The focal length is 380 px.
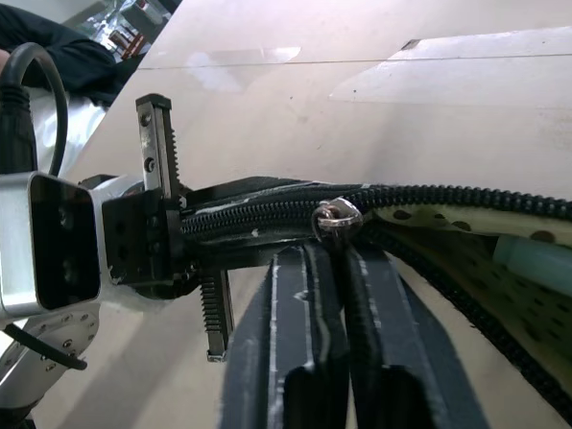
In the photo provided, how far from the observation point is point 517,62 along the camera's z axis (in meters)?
0.210

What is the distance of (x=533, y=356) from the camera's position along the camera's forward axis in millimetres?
85

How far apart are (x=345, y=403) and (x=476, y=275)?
48 millimetres

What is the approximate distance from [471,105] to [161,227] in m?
0.185

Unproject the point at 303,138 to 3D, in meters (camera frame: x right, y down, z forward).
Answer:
(0.014, -0.058, 0.290)

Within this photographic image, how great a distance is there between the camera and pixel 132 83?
0.557 meters

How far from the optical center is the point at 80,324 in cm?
23.2

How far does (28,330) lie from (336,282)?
7.93 inches

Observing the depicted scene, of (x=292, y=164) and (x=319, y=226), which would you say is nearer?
(x=319, y=226)

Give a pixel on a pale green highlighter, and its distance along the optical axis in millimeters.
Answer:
[548,264], 81 millimeters

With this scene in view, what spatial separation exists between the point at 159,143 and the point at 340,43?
0.224m

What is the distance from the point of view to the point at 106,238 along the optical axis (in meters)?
0.147

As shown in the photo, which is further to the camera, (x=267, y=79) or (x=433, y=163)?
(x=267, y=79)

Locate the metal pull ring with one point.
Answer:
(335, 216)

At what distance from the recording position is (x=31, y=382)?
0.225 m

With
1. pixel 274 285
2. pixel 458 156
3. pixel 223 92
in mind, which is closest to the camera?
pixel 274 285

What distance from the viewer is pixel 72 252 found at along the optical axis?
0.128m

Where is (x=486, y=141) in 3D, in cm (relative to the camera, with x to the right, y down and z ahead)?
(10.7, -3.9, 20.1)

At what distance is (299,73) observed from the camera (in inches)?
12.92
